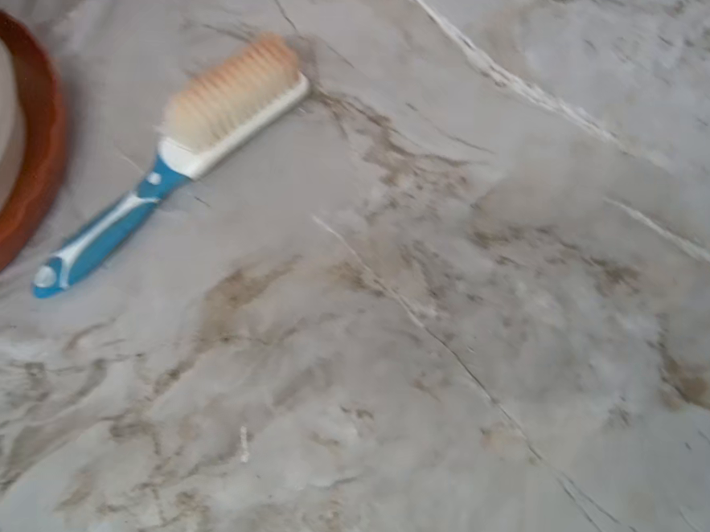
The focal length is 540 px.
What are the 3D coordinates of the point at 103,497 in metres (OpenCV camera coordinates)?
(-0.122, 0.106, 0.270)

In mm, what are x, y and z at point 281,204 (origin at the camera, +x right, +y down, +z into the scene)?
(-41, -33, 313)

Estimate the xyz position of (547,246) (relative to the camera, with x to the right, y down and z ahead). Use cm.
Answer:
(10.2, -0.9, 27.9)

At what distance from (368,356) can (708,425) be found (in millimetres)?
161

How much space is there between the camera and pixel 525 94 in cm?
31.3

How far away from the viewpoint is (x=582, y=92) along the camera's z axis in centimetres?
30.8

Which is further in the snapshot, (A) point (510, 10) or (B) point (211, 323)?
(A) point (510, 10)

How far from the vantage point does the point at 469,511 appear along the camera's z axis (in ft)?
0.79

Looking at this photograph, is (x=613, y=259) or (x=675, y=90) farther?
(x=675, y=90)

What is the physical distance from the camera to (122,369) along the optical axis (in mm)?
292

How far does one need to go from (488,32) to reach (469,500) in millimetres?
254

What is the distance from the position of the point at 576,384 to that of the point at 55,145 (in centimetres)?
31.5

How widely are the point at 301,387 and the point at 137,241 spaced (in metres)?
0.13

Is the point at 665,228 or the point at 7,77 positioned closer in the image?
the point at 665,228

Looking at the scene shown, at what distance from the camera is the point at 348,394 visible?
26.8 cm

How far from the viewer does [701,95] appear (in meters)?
0.30

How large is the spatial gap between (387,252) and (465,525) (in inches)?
5.16

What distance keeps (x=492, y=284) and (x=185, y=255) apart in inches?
6.71

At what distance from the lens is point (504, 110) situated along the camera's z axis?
312mm

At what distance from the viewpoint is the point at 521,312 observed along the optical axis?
26.9cm

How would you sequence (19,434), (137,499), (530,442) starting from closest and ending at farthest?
(530,442)
(137,499)
(19,434)

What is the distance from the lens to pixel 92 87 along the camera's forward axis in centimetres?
36.6

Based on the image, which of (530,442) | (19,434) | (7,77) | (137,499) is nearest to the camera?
(530,442)
